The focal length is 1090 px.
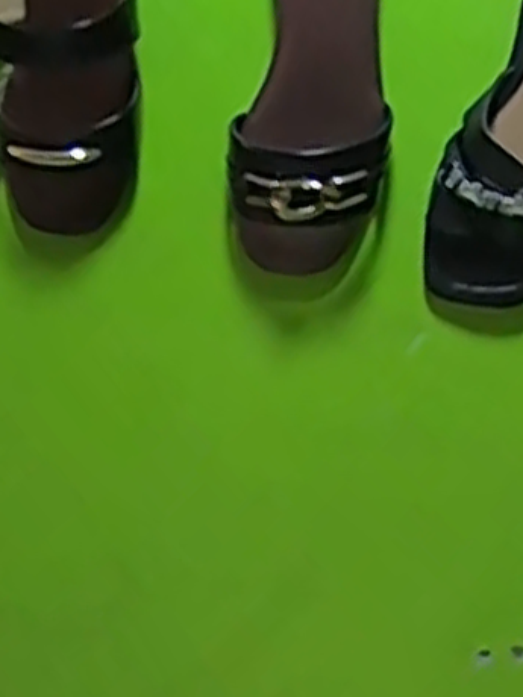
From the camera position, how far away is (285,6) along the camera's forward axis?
600 mm

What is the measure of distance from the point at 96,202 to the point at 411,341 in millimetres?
218

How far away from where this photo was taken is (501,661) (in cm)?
82.3

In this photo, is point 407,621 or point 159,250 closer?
point 159,250

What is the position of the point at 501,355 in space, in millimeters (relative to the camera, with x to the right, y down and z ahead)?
(154, 5, 709)

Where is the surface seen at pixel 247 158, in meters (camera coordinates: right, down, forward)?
(-0.008, -0.108, 0.627)

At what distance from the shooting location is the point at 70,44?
58.1 centimetres

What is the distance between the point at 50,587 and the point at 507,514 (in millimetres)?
363

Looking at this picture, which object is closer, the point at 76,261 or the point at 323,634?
the point at 76,261

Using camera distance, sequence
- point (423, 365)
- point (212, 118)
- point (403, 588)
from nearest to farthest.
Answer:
1. point (212, 118)
2. point (423, 365)
3. point (403, 588)

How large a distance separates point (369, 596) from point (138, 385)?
0.804 feet

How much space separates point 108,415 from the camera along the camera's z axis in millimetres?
795

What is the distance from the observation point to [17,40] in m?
0.613

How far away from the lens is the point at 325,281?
698mm

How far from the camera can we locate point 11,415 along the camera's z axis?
0.783 meters

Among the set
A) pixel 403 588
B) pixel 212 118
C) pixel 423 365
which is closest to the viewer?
pixel 212 118

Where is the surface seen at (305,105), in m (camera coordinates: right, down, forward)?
(0.025, -0.137, 0.623)

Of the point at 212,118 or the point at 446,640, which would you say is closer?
the point at 212,118

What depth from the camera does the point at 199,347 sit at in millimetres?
760

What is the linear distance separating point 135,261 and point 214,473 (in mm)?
198

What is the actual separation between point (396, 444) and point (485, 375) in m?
0.087

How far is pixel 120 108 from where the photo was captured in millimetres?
625

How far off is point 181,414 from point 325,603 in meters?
0.195
